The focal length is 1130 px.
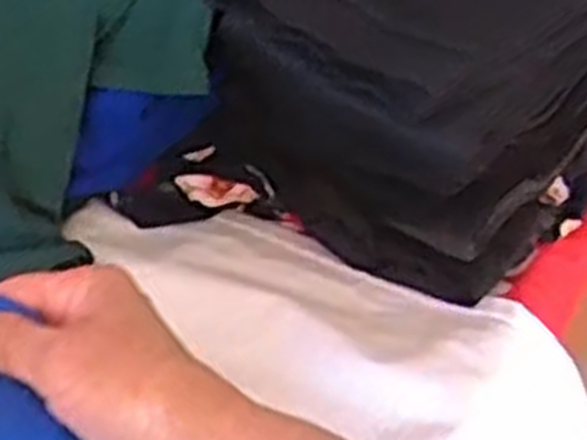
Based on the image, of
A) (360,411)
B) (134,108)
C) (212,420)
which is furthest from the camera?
(134,108)

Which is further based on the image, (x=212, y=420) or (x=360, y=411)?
(x=360, y=411)

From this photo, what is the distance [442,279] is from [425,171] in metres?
0.084

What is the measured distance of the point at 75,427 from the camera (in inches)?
16.63

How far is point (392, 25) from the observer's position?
24.90 inches

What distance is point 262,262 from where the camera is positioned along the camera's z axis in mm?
713

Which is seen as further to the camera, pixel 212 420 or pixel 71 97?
pixel 71 97

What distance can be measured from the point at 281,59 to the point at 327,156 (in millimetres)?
70

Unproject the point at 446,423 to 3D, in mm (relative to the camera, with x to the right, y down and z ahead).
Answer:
(84, 111, 623)

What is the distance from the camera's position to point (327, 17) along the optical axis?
64.8cm

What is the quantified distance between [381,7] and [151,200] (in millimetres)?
210

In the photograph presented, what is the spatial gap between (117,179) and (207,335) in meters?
0.127

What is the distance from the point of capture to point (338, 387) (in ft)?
2.065

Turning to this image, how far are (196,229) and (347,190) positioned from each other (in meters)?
0.104

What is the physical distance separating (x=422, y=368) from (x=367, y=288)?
0.089 metres

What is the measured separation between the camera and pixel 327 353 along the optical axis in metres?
0.646

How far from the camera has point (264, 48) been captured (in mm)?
668

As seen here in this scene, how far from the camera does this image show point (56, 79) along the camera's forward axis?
26.67 inches

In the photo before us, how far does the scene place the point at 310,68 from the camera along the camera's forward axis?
659mm

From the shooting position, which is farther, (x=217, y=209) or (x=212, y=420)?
(x=217, y=209)

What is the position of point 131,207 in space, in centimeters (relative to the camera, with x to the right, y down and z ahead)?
(-10.6, -0.8, 75.0)

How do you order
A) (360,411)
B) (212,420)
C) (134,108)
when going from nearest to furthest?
(212,420) → (360,411) → (134,108)

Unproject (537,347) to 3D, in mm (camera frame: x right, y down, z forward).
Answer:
(145, 76, 673)
